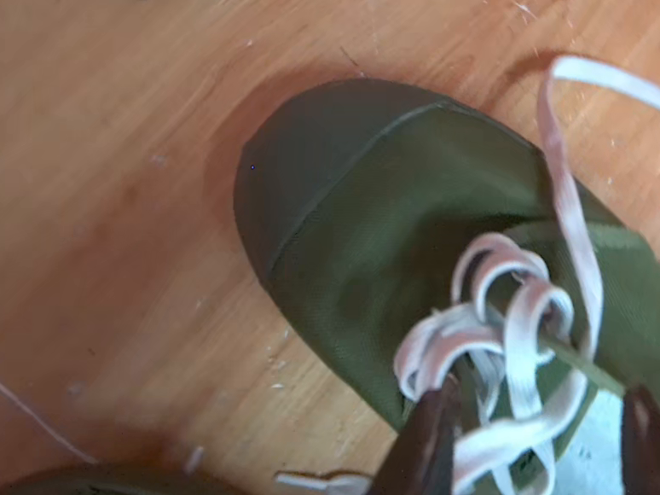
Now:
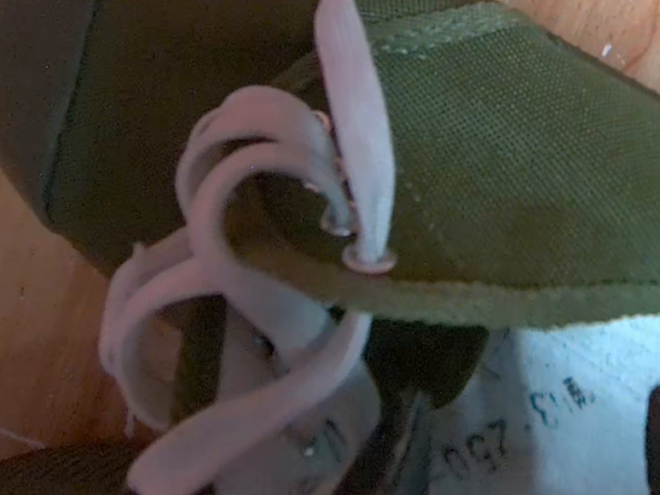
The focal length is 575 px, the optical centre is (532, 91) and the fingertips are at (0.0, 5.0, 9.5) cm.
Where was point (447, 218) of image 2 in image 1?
[614, 350]
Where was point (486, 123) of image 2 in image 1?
[629, 300]
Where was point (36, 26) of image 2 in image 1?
[321, 134]
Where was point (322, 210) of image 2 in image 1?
[554, 322]
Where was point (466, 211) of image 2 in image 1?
[624, 349]
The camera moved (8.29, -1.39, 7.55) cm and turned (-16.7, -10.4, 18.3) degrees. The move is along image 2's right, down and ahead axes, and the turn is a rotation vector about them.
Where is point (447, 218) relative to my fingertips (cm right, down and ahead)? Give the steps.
Same point in image 1: (614, 350)
Lens distortion: small
Without the rotation = (614, 350) rotated by (16.7, 10.4, -18.3) degrees = (764, 124)
Disparity in x = 764 − 447 = 317 px
Pixels from centre = 764 − 532 = 232 px
Depth = (focal length × move right − pixels from centre × move ahead) ÷ disparity = (575 × 8.29 − 232 × 7.55) ÷ 317 = (4766.75 − 1751.6) ÷ 317 = 3015.15 ÷ 317 = 9.5 cm
Right of the camera = (x − centre x) × depth ÷ focal length = (447 − 532) × 9.5 ÷ 575 = -1.4 cm
Down from the camera = (y − centre y) × depth ÷ focal length = (218 − 91) × 9.5 ÷ 575 = 2.1 cm
Offset = (right, down, depth) − fingertips = (-1.4, 2.1, 9.5) − (0.0, 5.0, 9.5) = (-1.4, -2.9, 0.0) cm
If I closed now, would that point be between the fingertips? no
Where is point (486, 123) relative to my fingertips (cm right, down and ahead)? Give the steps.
Same point in image 1: (629, 300)
Lens distortion: small
Without the rotation = (629, 300) rotated by (16.7, 10.4, -18.3) degrees = (767, 76)
Disparity in x = 767 − 486 = 281 px
Pixels from centre = 767 − 532 = 235 px
Depth = (focal length × move right − pixels from centre × move ahead) ÷ disparity = (575 × 8.29 − 235 × 7.55) ÷ 281 = (4766.75 − 1774.25) ÷ 281 = 2992.5 ÷ 281 = 10.6 cm
Right of the camera = (x − centre x) × depth ÷ focal length = (486 − 532) × 10.6 ÷ 575 = -0.8 cm
Down from the camera = (y − centre y) × depth ÷ focal length = (123 − 91) × 10.6 ÷ 575 = 0.6 cm
Offset = (right, down, depth) − fingertips = (-0.8, 0.6, 10.6) − (0.0, 5.0, 9.5) = (-0.8, -4.4, 1.1) cm
If I closed now, would that point be between the fingertips? no
